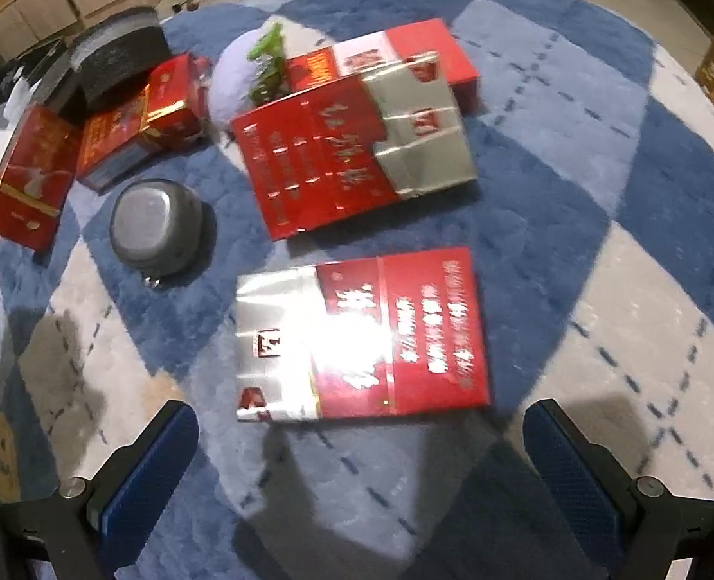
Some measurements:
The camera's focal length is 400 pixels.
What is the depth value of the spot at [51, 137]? Its depth is about 22.9 cm.
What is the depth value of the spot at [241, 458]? Its depth is about 17.6 cm.
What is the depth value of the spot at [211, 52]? Its depth is about 27.8 cm.
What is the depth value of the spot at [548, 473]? Its depth is about 9.1 cm.
